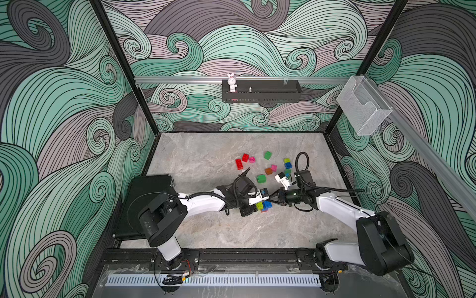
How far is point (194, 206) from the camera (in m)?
0.500
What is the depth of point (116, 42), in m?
0.819
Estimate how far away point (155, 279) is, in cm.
70.4
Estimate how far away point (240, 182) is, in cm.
68.7
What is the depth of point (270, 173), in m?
1.024
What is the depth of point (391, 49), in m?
0.774
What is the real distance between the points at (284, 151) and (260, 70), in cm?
49.8
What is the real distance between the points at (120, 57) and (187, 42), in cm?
33.2
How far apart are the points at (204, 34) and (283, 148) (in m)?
0.765
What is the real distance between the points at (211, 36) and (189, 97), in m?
0.365
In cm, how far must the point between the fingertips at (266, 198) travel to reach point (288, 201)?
10.7
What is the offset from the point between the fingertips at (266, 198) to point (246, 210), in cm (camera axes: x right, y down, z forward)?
-9.9, 3.0, -7.5
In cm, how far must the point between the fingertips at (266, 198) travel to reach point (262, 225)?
12.8
